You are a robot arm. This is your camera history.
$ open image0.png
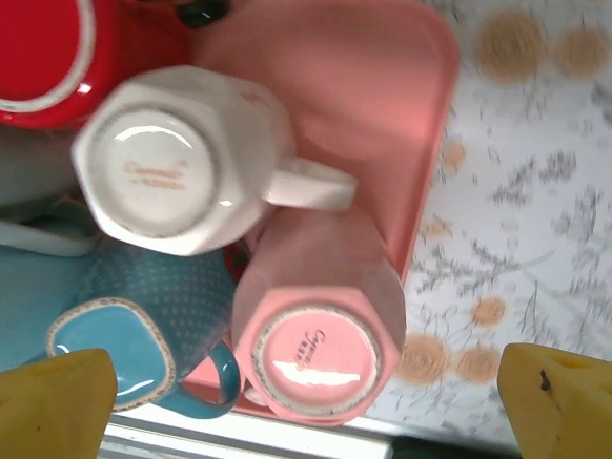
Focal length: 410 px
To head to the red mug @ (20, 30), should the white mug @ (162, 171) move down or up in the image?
up
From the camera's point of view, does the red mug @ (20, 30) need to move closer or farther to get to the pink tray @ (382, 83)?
farther
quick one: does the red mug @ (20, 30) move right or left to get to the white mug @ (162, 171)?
right
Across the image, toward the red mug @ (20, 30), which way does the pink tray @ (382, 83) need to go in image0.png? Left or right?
left
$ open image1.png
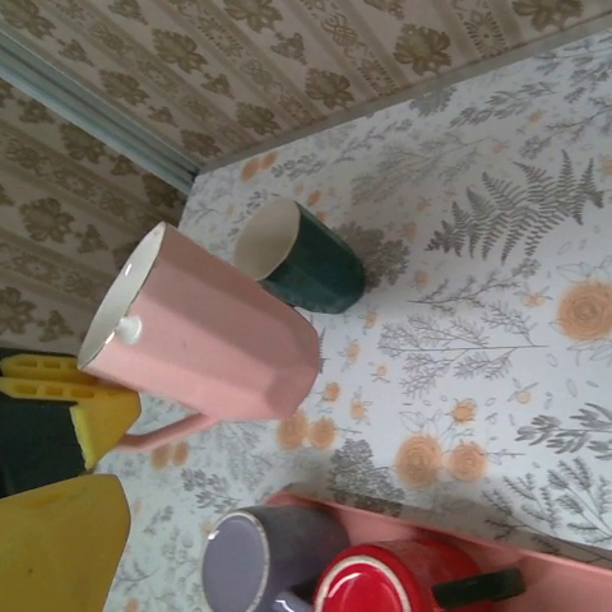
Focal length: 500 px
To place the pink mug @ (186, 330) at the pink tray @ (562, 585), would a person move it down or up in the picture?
down
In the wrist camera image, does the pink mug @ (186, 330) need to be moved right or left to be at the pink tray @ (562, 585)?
right
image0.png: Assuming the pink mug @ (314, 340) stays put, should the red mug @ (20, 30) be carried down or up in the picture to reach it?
down
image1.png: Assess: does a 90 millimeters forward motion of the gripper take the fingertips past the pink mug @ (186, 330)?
no
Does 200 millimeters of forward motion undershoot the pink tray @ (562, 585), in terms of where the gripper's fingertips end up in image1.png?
no
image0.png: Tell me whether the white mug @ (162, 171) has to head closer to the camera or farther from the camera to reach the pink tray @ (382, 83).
farther
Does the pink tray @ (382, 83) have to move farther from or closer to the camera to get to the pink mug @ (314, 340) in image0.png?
closer
